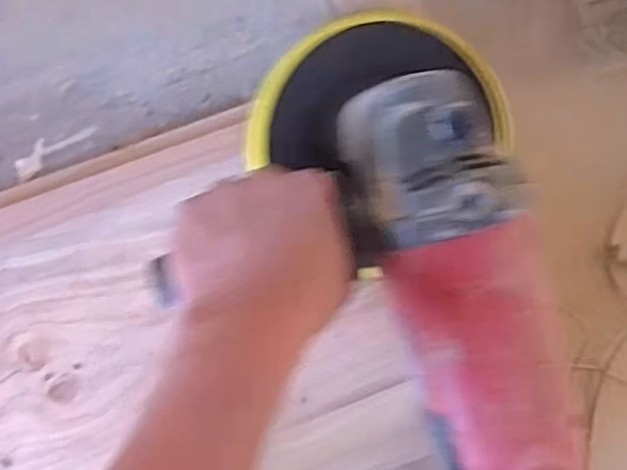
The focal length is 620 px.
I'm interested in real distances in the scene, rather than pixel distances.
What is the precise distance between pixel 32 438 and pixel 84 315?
0.099 m

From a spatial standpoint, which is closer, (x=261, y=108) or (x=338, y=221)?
(x=338, y=221)

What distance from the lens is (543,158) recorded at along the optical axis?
1269 mm

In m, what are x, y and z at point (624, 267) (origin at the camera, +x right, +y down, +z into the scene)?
(0.592, 0.071, 1.339)

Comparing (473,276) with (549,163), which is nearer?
(473,276)

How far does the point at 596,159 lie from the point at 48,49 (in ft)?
3.688

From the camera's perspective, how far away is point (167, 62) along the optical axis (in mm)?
443

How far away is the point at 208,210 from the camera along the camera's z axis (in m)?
0.324

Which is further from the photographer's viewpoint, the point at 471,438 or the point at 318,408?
the point at 318,408

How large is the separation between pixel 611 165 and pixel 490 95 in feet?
3.120

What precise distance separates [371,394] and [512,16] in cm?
93.9

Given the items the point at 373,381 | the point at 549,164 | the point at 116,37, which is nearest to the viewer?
the point at 116,37

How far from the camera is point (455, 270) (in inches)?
13.61

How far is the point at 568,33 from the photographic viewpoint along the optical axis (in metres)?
1.230

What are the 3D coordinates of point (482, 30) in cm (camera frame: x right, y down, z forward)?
(29.1, -36.4, 122.5)

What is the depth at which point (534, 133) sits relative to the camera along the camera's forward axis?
4.129 ft

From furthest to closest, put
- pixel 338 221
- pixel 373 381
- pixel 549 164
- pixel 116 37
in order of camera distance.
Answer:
pixel 549 164, pixel 373 381, pixel 116 37, pixel 338 221

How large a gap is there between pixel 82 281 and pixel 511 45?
1020 millimetres

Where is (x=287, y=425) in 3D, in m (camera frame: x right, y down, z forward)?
(-0.021, 0.143, 0.457)

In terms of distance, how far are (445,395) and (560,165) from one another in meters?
1.010

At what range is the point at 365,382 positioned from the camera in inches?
18.59

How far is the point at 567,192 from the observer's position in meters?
1.298

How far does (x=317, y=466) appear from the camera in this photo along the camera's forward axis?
18.74 inches
